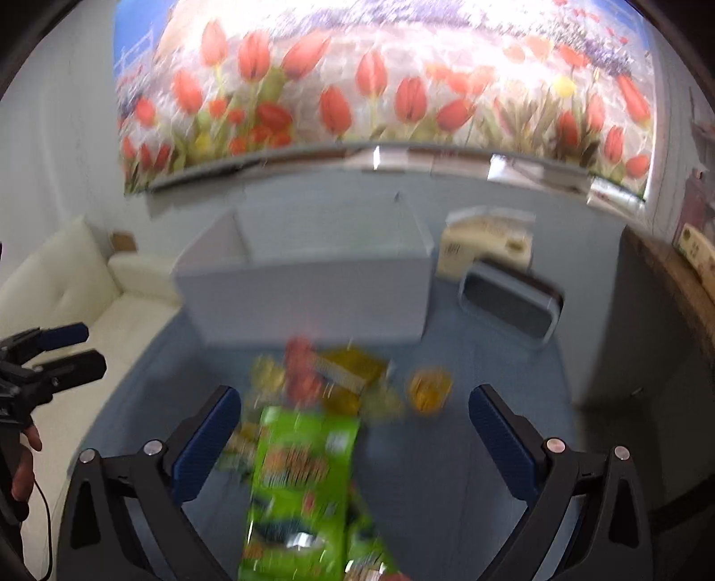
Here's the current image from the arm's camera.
[INFO] depth at pixel (412, 361) (centimetres): 29.1
[INFO] closer to camera (pixel (536, 206) vs pixel (506, 282)): pixel (506, 282)
[INFO] pixel (580, 381) depth from viewpoint (centimetres): 65.5
[INFO] sensor-to-pixel (172, 245) distance (centimetres): 81.1
[INFO] camera range to pixel (159, 109) (centimetres): 43.0
